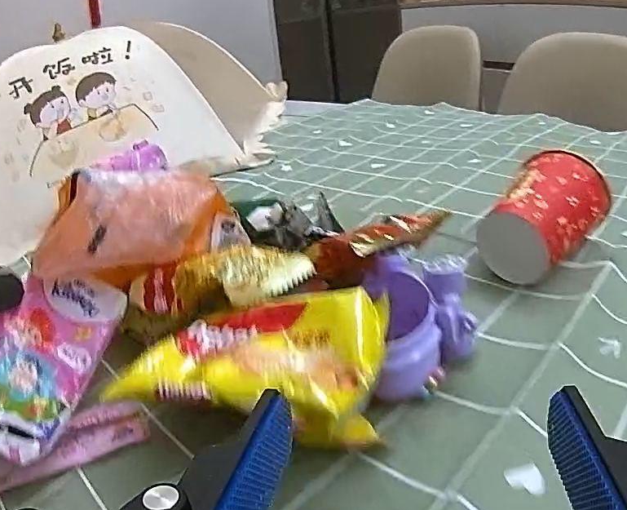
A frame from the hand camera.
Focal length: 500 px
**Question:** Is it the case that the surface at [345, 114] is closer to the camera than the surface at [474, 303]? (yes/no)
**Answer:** no

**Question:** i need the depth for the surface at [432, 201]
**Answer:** That's 429 millimeters.

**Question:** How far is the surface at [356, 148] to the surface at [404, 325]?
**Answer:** I get 419 millimeters.

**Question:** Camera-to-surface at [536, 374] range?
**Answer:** The camera is 216 millimeters from the surface at [536, 374].

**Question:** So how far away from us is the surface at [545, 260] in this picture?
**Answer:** 265 millimeters or so.

